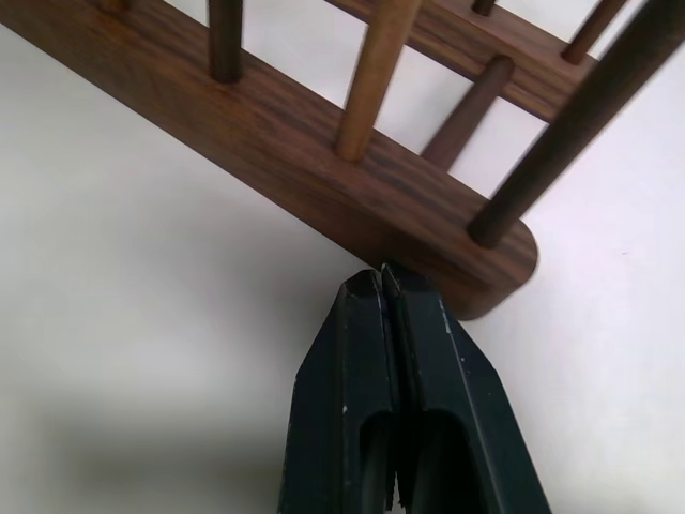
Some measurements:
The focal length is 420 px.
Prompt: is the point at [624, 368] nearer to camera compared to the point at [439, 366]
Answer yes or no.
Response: no

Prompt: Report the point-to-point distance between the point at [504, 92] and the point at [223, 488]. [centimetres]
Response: approx. 16.9cm

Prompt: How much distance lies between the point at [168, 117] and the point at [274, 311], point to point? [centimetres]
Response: approx. 6.1cm

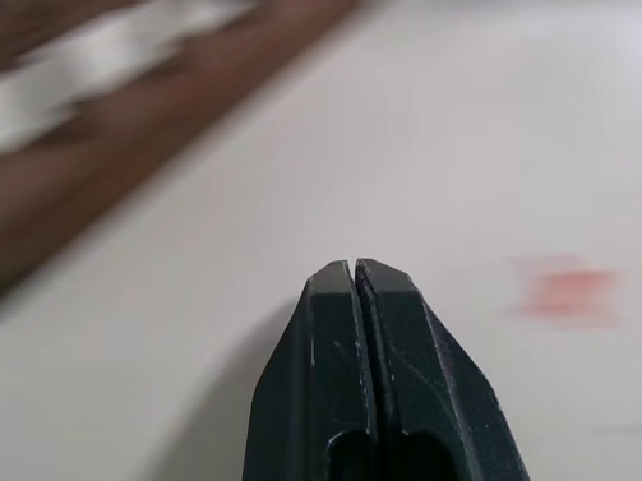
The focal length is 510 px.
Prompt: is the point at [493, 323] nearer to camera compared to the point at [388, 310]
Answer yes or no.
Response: no

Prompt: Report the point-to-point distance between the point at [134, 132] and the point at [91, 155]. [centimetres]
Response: approx. 1.4cm

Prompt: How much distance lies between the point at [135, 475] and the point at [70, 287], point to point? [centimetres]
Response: approx. 4.9cm

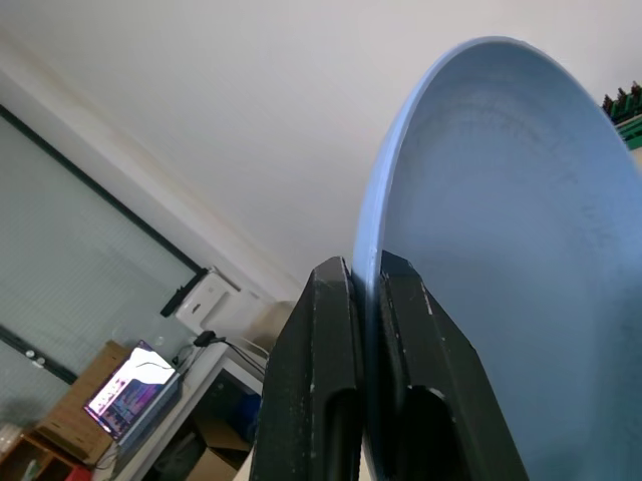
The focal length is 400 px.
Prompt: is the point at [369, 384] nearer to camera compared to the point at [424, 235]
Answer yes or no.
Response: yes

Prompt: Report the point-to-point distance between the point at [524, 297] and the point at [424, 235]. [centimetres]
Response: approx. 6.1cm

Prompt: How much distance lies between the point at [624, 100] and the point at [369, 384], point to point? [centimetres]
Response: approx. 69.8cm

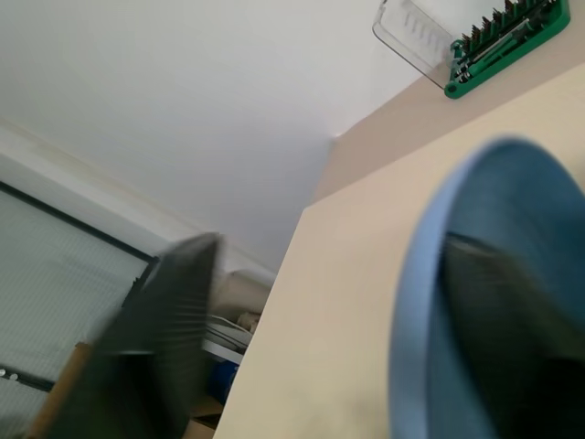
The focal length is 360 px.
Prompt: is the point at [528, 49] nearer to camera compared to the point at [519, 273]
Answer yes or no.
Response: no

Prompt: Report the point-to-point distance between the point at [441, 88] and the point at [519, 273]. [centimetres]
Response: approx. 63.8cm

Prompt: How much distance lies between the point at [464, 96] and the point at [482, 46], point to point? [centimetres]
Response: approx. 8.5cm

